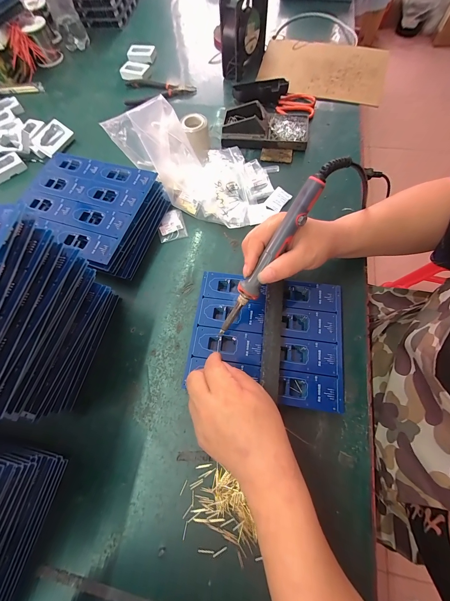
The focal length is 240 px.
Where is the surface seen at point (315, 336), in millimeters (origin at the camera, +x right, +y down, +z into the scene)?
(117, 47, 314)

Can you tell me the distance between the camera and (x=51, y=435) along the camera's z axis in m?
0.301

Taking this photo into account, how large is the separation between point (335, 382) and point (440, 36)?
8.496 feet

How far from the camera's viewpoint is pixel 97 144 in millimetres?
486

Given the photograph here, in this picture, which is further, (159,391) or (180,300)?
(180,300)

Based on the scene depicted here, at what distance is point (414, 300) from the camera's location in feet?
1.551

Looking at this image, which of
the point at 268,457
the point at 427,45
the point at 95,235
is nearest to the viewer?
the point at 268,457

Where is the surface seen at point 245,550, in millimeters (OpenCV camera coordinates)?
(22, 266, 257)

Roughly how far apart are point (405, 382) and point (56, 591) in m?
0.436

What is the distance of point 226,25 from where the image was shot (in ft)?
1.561

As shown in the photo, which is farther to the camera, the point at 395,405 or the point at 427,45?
the point at 427,45

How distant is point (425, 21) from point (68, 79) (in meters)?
2.336

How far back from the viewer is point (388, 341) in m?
0.362

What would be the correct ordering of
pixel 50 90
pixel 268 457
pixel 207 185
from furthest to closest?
1. pixel 50 90
2. pixel 207 185
3. pixel 268 457

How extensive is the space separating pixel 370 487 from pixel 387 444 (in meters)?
0.054

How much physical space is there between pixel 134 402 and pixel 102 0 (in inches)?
37.53

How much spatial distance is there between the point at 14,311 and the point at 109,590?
300 mm

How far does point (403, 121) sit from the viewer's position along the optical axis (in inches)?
53.30

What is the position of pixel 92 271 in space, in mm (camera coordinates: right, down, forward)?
(-157, -34, 287)

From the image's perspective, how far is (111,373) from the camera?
12.89 inches

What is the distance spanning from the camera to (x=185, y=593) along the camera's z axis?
0.247 meters

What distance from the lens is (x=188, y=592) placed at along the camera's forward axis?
24.7cm

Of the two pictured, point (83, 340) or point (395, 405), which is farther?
point (83, 340)
